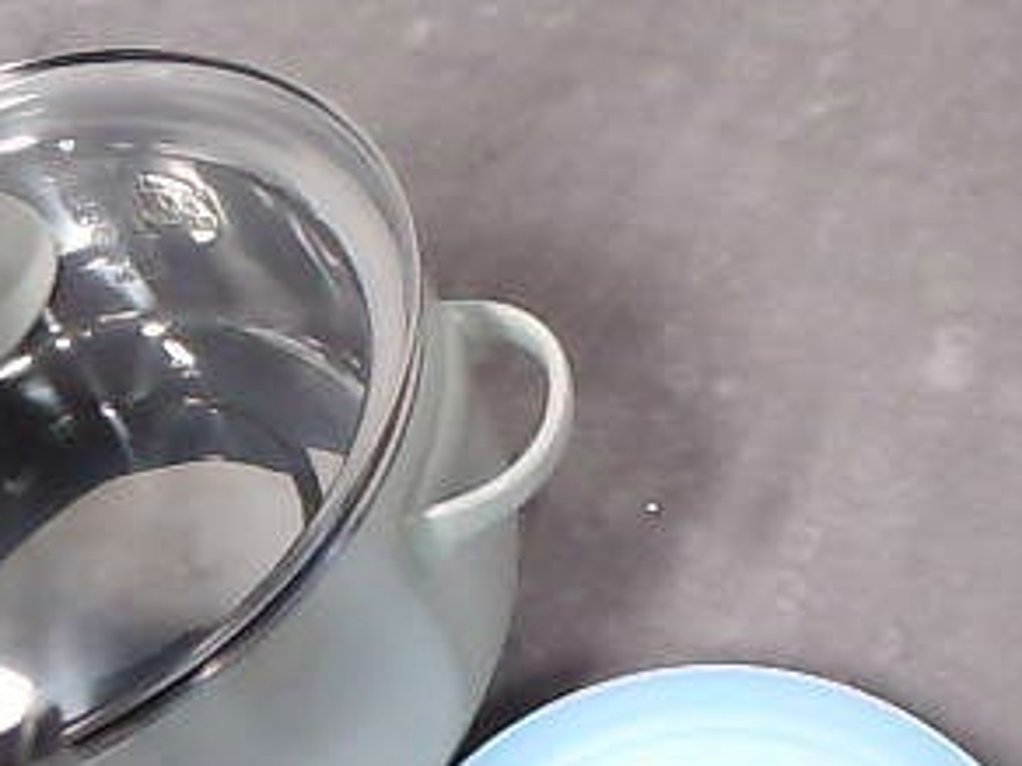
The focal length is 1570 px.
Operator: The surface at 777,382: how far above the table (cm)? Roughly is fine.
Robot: 0
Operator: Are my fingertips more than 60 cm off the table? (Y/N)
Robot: N
